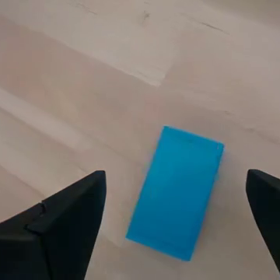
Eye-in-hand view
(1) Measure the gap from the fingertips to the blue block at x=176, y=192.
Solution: 2.2 centimeters.
